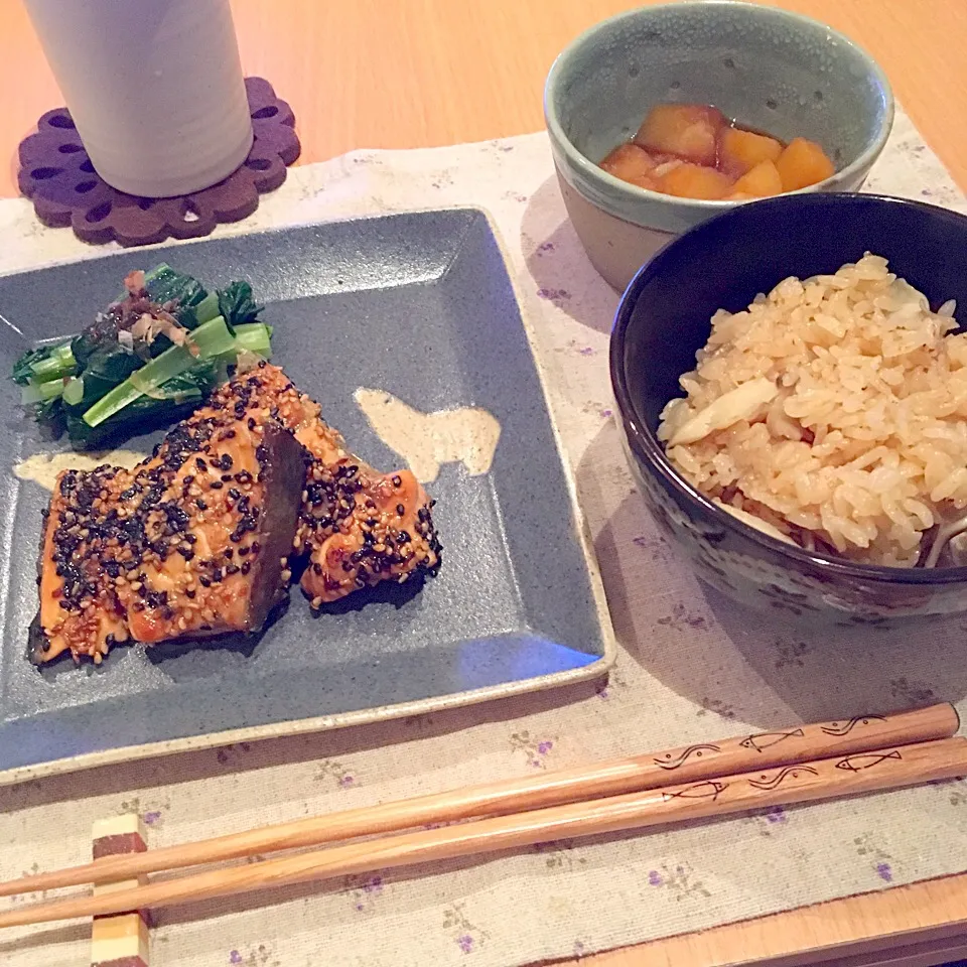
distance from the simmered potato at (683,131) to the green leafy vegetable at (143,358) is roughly 19.3 centimetres
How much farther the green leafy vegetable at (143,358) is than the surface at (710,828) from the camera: 7.8 centimetres.
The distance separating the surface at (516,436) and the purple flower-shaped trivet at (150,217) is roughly 17.0 centimetres.
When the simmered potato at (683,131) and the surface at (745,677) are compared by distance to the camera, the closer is the surface at (745,677).
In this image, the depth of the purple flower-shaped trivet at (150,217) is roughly 49.2 centimetres.
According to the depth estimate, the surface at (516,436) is 42.0 centimetres from the camera.
